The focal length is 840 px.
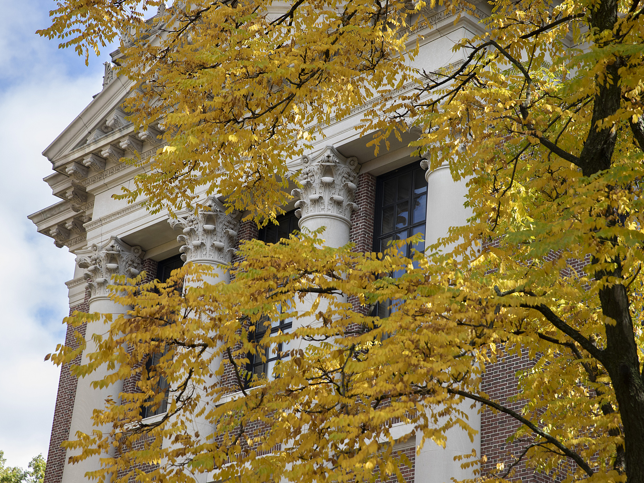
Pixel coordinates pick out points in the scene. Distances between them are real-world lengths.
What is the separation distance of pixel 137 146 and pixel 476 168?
16.3 metres

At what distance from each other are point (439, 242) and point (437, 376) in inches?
101

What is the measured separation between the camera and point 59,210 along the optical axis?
30.1 m

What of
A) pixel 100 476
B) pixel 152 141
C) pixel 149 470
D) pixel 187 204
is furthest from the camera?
pixel 152 141

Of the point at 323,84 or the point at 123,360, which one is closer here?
the point at 123,360

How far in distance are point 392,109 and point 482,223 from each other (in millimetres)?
1990

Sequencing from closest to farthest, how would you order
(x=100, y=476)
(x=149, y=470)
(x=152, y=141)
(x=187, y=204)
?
(x=100, y=476), (x=187, y=204), (x=149, y=470), (x=152, y=141)

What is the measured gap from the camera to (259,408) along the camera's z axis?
9.43m

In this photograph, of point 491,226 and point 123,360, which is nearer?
point 123,360

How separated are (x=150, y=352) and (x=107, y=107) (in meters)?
19.1

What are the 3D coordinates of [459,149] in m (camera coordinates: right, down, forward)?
(2.21, -1.49, 13.66)

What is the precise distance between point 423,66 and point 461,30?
1.21 metres

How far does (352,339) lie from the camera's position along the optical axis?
9.23 m

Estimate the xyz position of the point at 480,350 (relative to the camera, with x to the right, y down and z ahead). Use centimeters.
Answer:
(192, 132, 1024)

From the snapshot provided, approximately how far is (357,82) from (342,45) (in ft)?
4.80

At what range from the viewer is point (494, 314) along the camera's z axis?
350 inches

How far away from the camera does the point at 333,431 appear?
864 centimetres

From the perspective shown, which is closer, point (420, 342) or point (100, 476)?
point (420, 342)

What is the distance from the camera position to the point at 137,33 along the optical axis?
44.7 feet

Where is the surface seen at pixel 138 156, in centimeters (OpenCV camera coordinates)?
(-311, -144, 1421)

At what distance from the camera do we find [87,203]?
94.7 ft

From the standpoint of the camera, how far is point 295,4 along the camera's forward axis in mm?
11337

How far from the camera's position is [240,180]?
12882 mm
